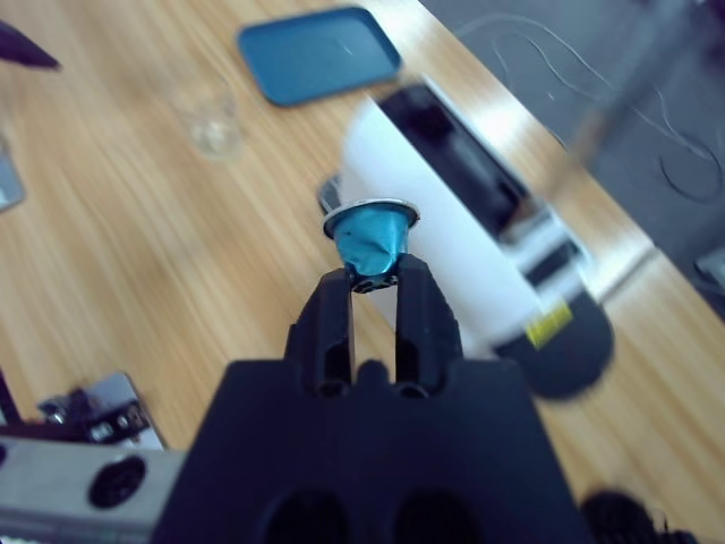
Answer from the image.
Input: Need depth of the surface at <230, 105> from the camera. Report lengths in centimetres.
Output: 48.8cm
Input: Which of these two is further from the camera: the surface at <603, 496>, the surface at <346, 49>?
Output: the surface at <346, 49>
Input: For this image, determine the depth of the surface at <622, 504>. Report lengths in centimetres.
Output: 37.8cm
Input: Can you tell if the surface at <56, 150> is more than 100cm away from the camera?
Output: no
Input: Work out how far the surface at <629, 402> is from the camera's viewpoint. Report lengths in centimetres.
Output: 42.8cm
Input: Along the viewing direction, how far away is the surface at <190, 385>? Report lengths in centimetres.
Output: 36.5cm
